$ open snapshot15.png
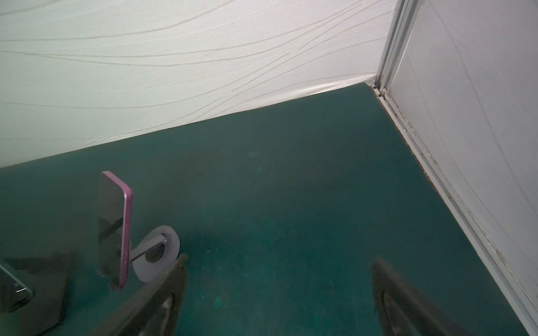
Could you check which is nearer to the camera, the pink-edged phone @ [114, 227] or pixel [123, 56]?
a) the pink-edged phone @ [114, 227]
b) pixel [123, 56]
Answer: a) the pink-edged phone @ [114, 227]
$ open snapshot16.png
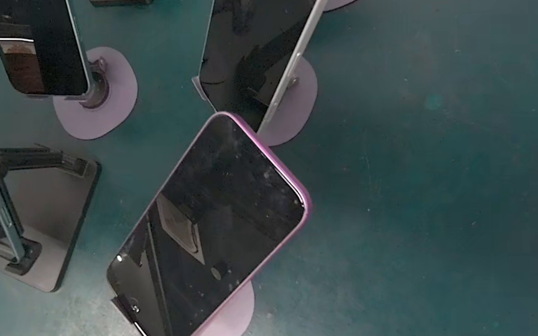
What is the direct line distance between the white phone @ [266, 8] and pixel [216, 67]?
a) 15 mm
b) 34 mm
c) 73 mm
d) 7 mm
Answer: c) 73 mm
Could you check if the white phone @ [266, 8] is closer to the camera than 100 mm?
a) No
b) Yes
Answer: a) No
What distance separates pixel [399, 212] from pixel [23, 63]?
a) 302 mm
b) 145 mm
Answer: a) 302 mm
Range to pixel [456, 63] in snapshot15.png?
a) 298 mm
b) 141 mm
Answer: a) 298 mm
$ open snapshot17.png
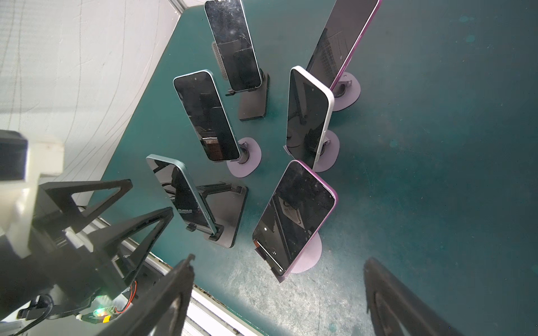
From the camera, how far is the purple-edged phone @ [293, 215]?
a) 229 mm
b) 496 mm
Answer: a) 229 mm
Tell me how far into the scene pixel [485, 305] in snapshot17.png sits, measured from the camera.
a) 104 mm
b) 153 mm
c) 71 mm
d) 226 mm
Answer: d) 226 mm
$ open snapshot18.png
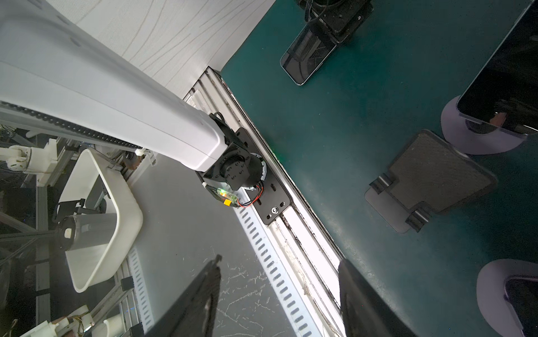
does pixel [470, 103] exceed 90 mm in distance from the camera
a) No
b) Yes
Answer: b) Yes
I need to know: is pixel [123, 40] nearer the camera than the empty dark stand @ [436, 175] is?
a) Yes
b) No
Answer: b) No
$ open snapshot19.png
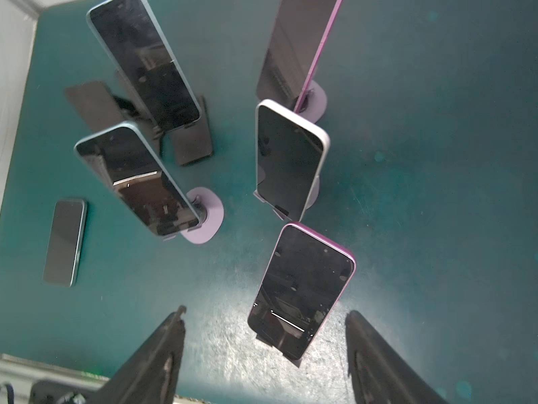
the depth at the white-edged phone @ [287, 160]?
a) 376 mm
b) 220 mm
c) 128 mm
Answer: b) 220 mm
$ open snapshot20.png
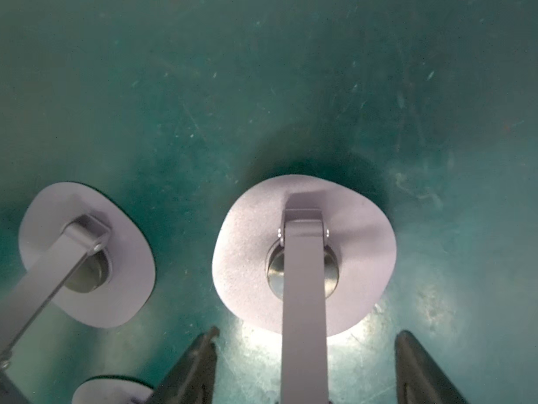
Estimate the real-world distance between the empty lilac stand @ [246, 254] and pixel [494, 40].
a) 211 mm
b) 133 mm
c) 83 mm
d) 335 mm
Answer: b) 133 mm
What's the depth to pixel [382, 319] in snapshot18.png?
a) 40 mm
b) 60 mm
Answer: b) 60 mm
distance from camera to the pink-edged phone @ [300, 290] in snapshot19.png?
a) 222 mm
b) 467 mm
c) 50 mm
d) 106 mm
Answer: a) 222 mm
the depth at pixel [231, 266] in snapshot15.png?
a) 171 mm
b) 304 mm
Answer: b) 304 mm
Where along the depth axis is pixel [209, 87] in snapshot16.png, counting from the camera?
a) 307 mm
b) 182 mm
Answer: a) 307 mm
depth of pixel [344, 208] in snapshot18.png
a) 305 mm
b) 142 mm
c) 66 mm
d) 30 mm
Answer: a) 305 mm
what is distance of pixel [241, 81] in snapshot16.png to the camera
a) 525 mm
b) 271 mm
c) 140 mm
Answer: b) 271 mm
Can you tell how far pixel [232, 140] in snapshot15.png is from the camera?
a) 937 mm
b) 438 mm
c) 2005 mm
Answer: b) 438 mm
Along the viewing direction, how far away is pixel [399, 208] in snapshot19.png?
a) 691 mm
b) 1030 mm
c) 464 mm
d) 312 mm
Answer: d) 312 mm
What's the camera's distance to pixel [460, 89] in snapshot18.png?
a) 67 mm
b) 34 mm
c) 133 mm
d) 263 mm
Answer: d) 263 mm
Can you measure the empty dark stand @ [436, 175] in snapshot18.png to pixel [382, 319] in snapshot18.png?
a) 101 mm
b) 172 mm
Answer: b) 172 mm
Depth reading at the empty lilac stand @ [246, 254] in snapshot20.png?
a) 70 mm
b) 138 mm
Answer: b) 138 mm
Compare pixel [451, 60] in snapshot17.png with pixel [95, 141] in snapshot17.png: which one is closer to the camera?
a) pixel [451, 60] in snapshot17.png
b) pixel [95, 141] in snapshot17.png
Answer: a) pixel [451, 60] in snapshot17.png
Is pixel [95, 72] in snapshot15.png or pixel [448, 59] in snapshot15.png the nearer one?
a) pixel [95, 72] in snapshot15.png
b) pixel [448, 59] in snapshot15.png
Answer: b) pixel [448, 59] in snapshot15.png
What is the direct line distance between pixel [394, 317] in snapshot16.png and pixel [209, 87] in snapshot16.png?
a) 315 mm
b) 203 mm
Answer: b) 203 mm
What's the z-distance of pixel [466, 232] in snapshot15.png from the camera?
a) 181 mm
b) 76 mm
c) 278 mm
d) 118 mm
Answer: c) 278 mm
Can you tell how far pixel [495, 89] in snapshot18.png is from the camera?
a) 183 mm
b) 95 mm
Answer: a) 183 mm
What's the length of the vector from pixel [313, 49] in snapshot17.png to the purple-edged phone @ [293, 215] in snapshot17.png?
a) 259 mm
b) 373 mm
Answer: b) 373 mm
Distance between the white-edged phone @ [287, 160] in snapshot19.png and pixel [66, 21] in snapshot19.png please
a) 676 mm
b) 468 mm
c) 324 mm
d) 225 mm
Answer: a) 676 mm
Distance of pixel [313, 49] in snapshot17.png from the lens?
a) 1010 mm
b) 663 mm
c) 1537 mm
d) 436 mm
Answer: d) 436 mm
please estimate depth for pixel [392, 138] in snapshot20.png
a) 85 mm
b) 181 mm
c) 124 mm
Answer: c) 124 mm
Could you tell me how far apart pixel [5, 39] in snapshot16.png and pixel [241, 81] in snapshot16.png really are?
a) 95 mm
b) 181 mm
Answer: b) 181 mm
